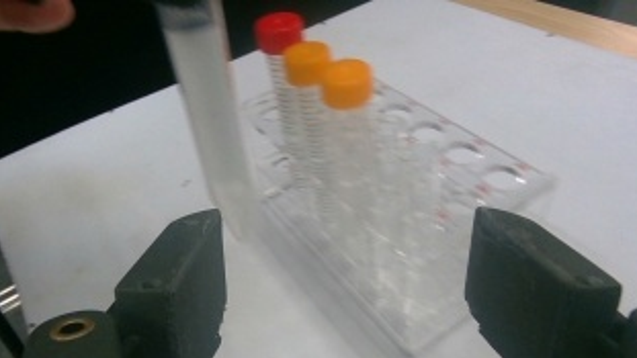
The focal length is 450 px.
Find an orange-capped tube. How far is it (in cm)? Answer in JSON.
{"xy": [304, 56], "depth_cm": 18.5}
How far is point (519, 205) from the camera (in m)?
0.184
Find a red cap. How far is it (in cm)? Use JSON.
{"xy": [277, 25], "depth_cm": 19.6}
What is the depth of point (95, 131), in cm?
39.5
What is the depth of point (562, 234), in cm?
25.9
